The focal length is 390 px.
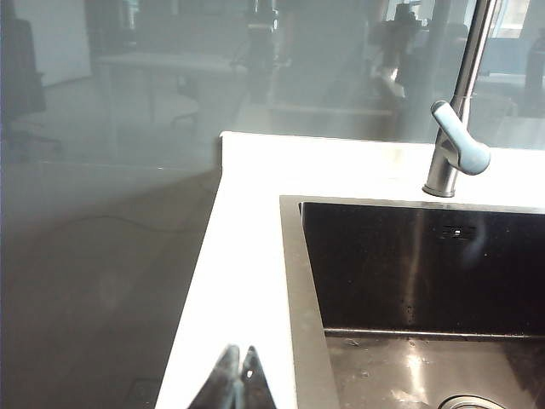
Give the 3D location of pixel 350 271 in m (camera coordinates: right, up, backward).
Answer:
(0.099, -0.092, -0.539)

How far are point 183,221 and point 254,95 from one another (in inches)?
9.70

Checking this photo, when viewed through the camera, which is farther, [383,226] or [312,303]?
[383,226]

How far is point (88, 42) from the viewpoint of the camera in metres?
0.554

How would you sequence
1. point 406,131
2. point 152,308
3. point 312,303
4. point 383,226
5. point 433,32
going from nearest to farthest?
point 312,303 < point 383,226 < point 433,32 < point 406,131 < point 152,308

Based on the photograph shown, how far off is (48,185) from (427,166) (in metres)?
0.620

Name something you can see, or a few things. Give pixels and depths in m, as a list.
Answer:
- wide rectangular dark sink (409, 273): 0.545 m

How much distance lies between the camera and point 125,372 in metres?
0.799

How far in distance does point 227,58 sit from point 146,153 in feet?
0.648

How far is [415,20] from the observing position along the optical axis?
0.560 m

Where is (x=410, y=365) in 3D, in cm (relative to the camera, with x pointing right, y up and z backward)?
(17.5, -21.4, -52.1)

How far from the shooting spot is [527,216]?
0.524m

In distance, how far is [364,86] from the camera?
59.5cm

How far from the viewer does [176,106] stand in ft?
1.952

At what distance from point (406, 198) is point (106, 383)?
0.712 m

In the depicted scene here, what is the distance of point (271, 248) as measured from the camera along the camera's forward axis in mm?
378

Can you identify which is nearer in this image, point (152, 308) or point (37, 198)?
point (37, 198)

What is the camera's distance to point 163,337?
2.514 feet
